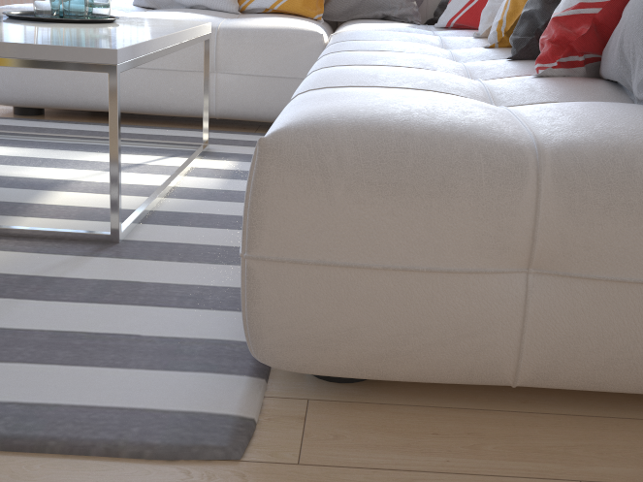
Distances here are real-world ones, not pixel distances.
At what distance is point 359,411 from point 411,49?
4.76 ft

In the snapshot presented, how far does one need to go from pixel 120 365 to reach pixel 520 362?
2.04 feet

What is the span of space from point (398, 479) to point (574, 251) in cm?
40

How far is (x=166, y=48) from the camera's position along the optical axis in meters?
2.28

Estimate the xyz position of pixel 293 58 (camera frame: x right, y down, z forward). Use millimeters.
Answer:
(-107, -696, 3263)

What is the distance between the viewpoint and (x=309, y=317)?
1.25 m

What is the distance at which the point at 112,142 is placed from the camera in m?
1.90

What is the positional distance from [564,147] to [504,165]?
0.10m

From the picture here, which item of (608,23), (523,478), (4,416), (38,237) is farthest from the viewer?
(38,237)

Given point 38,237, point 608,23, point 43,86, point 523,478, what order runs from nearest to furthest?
point 523,478 < point 608,23 < point 38,237 < point 43,86

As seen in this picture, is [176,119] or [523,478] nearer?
[523,478]

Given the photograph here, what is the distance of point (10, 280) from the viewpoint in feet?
5.64

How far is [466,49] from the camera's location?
2.62 meters

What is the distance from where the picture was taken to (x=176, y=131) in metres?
3.28

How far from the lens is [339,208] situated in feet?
3.93

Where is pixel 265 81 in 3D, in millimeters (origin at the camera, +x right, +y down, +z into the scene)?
(-215, -611, 3292)

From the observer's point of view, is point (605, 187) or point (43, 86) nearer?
point (605, 187)

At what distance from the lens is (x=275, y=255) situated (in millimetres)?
1224

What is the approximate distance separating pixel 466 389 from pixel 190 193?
125 cm

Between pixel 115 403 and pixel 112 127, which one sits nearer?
pixel 115 403

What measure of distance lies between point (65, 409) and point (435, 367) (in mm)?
533

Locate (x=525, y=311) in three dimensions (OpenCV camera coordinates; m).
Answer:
(0.29, 0.10, 1.23)

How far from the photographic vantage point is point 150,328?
1528 mm
